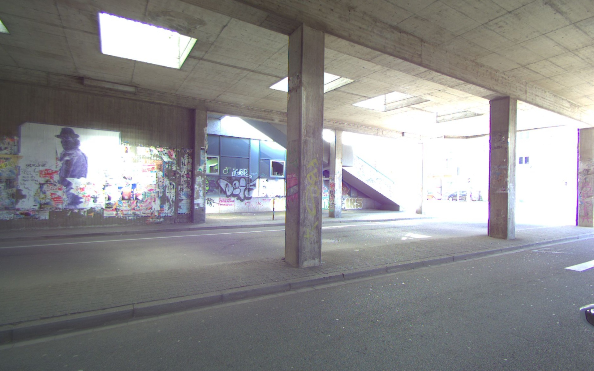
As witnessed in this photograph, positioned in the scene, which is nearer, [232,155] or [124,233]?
[124,233]

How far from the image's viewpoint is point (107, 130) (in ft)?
35.5

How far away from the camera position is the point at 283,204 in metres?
5.54

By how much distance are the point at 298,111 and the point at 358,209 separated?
1481cm

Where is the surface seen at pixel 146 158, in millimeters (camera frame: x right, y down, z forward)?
(-5756, -1075, 11494)

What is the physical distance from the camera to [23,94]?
9634 millimetres

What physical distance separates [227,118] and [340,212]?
798cm

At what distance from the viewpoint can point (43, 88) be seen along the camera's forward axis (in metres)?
9.86

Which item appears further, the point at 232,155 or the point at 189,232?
the point at 232,155

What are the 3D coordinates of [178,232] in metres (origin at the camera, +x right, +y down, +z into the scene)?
(-3.90, 1.38, 9.86)

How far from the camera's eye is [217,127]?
641 inches

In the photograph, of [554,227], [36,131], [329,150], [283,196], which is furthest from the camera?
[329,150]

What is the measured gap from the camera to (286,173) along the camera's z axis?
549 cm

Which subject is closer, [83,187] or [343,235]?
[343,235]

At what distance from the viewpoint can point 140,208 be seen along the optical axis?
449 inches

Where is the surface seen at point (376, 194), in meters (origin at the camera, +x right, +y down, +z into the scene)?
(5.39, 0.48, 21.33)

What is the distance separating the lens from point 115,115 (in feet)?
35.9

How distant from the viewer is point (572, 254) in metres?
7.06

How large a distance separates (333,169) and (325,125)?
2.24 metres

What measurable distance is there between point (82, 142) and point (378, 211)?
15112mm

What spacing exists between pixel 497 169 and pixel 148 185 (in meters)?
11.9

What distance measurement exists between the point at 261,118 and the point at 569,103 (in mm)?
12092

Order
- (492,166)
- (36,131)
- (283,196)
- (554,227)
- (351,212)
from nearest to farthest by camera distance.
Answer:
1. (283,196)
2. (492,166)
3. (36,131)
4. (554,227)
5. (351,212)
